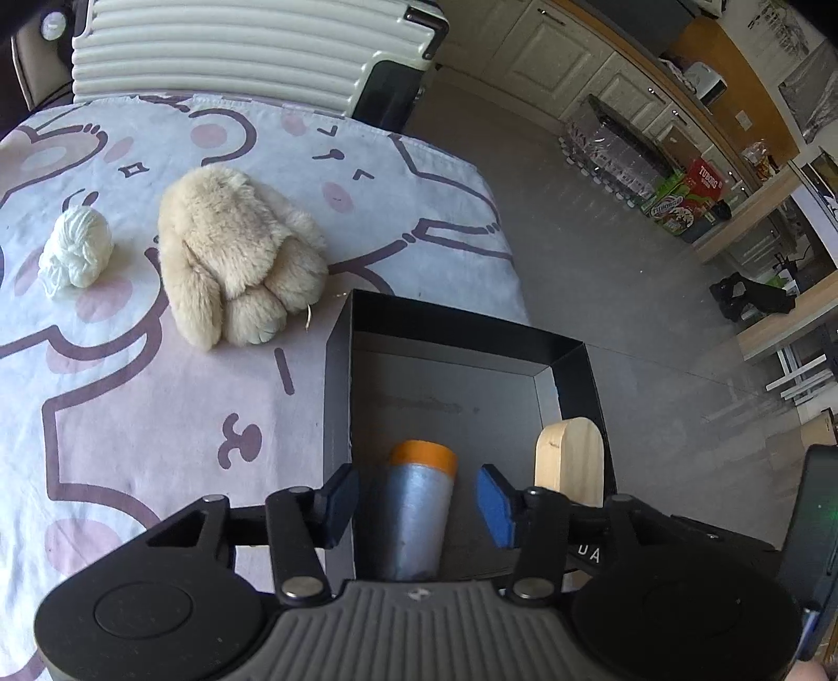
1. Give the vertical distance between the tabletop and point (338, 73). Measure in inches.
2.6
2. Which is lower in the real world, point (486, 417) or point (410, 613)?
point (486, 417)
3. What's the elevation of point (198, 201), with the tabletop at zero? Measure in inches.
2.7
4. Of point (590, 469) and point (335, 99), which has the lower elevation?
point (335, 99)
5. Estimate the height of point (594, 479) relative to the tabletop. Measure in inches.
3.4
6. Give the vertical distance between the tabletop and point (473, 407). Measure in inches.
0.0
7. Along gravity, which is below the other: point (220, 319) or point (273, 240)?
point (220, 319)
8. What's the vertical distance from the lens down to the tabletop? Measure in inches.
10.0
